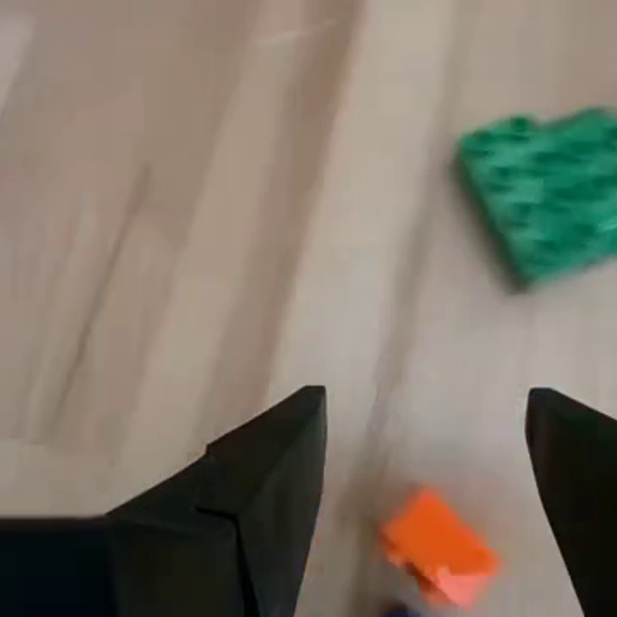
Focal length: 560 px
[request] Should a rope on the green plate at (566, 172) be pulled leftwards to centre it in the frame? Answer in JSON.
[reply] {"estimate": "yes"}
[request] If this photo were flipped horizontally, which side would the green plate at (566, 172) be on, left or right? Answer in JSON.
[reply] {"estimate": "left"}
